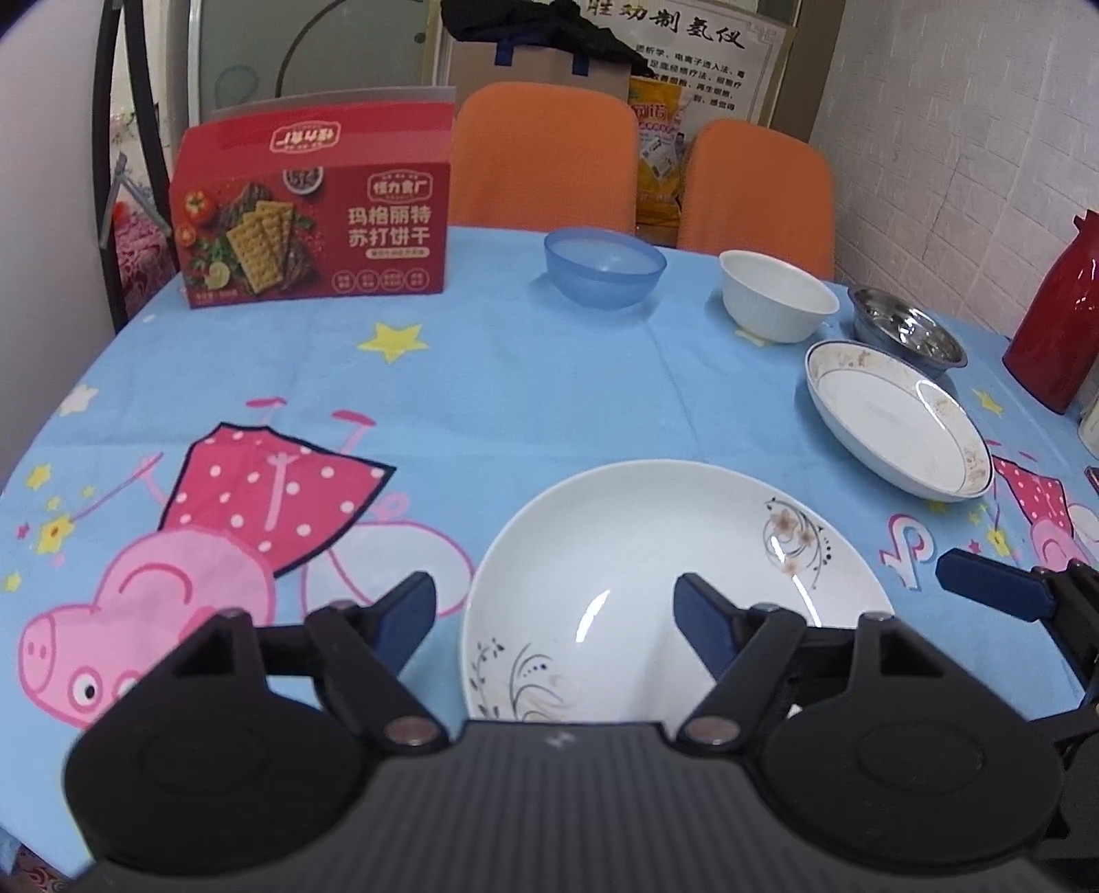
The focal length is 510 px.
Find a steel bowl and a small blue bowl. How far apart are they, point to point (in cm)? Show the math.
Steel bowl: at (902, 323), depth ≈ 45.2 cm
Small blue bowl: at (582, 274), depth ≈ 36.6 cm
Difference in the image plane ≈ 35.0 cm
Depth difference = 45.2 - 36.6 = 8.6 cm
Total distance = √(difference in the image plane² + depth difference²) = √(35.0² + 8.6²) = 36.0 cm
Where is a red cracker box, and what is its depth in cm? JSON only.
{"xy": [322, 200], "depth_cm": 30.9}
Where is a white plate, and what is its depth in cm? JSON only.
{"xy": [898, 423], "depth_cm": 35.5}
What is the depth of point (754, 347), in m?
0.401
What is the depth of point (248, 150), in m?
0.276
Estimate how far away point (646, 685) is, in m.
0.174
